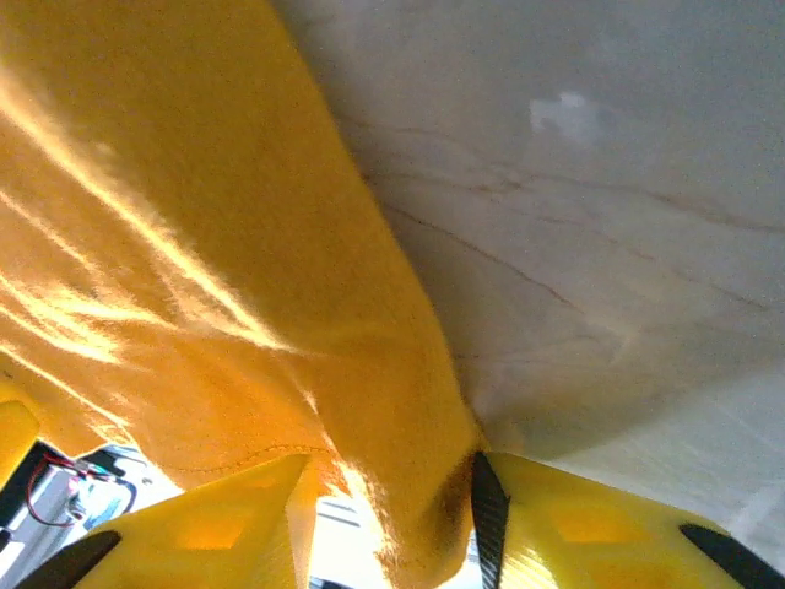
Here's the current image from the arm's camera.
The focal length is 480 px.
Operator: How far would the fingers have to move in a straight line to touch the cloth at (417,492)? Use a full sentence.
Robot: Distance from the claw tips to the cloth at (417,492) is estimated at 0.9 centimeters.
